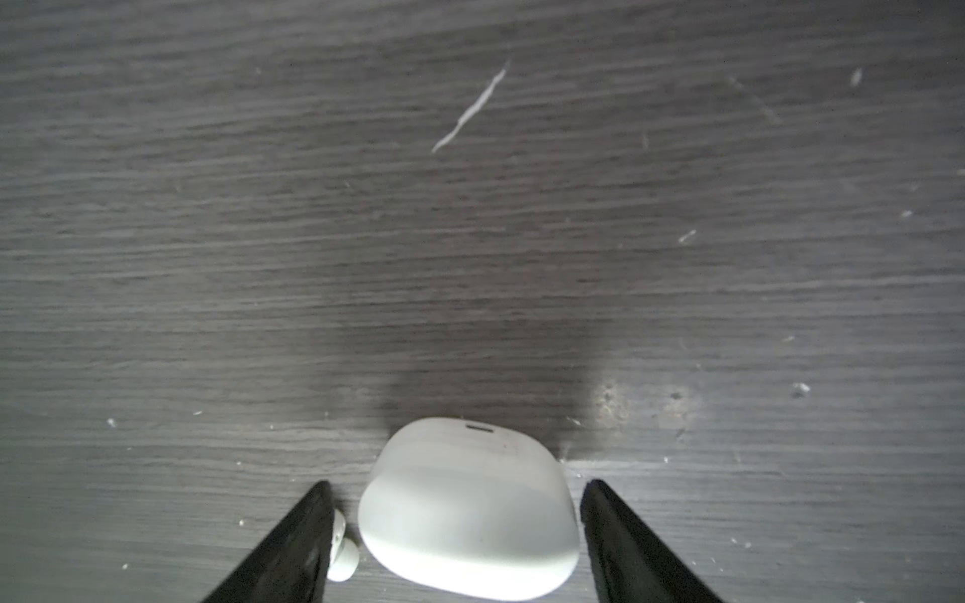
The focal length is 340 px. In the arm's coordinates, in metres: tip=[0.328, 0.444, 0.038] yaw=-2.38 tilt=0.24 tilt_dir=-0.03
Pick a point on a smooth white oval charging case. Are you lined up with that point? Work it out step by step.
Smooth white oval charging case: at (468, 509)
Going straight down, the gripper lands at: (456, 498)
Gap right in the picture ≈ 0.004 m
Gap up in the picture ≈ 0.004 m
Picture right, in the arm's axes = (cos(yaw), sin(yaw)) = (cos(-2.38), sin(-2.38)) = (-0.724, -0.690)
Picture up, in the arm's axes = (-sin(yaw), cos(yaw)) = (0.690, -0.724)
Move = gap right × picture right + gap up × picture up = 0.004 × (-0.724, -0.690) + 0.004 × (0.690, -0.724) = (0.000, -0.006) m
Target = tip + move = (0.328, 0.444) + (0.000, -0.006) = (0.328, 0.438) m
Length of the move = √(0.000² + (-0.006)²) = 0.006 m
Lined up (within 0.02 m)? 0.006 < 0.02, so yes
